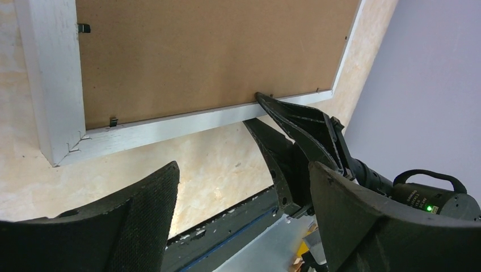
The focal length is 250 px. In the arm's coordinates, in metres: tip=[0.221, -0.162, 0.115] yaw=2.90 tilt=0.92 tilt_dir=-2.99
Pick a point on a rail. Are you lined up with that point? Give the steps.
Rail: pixel (170, 126)
Spot straight below the gripper: (167, 126)
Offset right in the picture ~ 0.002 m
Offset up in the picture ~ 0.000 m
Picture right, in the arm's axes = (cos(yaw), sin(yaw)) = (cos(2.90), sin(2.90)) = (-0.971, 0.239)
Picture up, in the arm's axes = (-sin(yaw), cos(yaw)) = (-0.239, -0.971)
Move = offset right * picture right + offset up * picture up = 0.002 * (-0.971, 0.239) + 0.000 * (-0.239, -0.971) = (-0.002, 0.000) m
Goal = tip + move = (0.221, -0.162) + (-0.002, 0.000) = (0.219, -0.162) m
Length of the move = sqrt((-0.002)**2 + 0.000**2) = 0.002 m
Lined up (within 0.02 m)? 0.002 < 0.02, so yes
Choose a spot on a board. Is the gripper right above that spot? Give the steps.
Board: pixel (198, 51)
Spot straight below the gripper: (167, 126)
Offset right in the picture ~ 0.039 m
Offset up in the picture ~ 0.050 m
Picture right, in the arm's axes = (cos(yaw), sin(yaw)) = (cos(2.90), sin(2.90)) = (-0.971, 0.239)
Picture up, in the arm's axes = (-sin(yaw), cos(yaw)) = (-0.239, -0.971)
Move = offset right * picture right + offset up * picture up = 0.039 * (-0.971, 0.239) + 0.050 * (-0.239, -0.971) = (-0.050, -0.039) m
Goal = tip + move = (0.221, -0.162) + (-0.050, -0.039) = (0.171, -0.201) m
Length of the move = sqrt((-0.050)**2 + (-0.039)**2) = 0.063 m
Lined up (within 0.02 m)? 0.063 >= 0.02, so no
